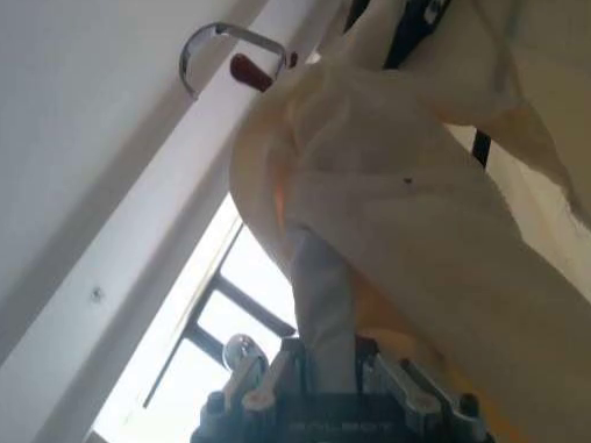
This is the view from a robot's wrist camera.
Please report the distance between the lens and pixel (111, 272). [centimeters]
Around 284 centimetres.
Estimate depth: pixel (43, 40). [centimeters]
The depth is 183 centimetres.
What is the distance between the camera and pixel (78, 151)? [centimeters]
The camera is 228 centimetres from pixel (78, 151).
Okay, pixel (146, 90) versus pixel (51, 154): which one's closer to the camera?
Pixel (51, 154) is closer to the camera.
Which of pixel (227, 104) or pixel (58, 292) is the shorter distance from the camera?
Pixel (58, 292) sits closer.
